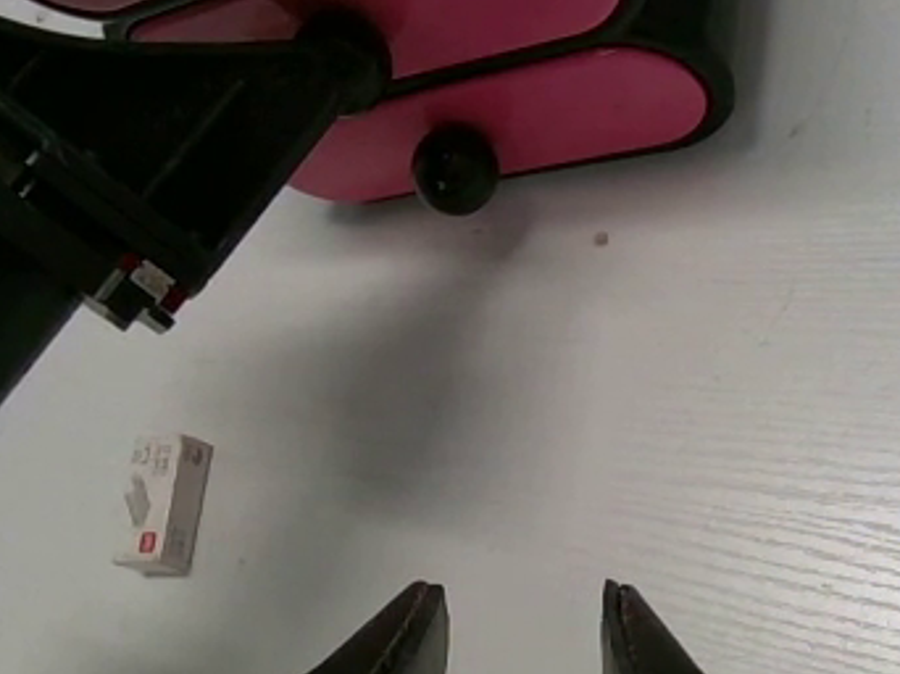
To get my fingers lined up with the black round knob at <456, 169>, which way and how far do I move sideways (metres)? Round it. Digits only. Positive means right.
-0.03
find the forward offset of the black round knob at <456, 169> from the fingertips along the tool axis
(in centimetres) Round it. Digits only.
22
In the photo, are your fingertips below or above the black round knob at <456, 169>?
below
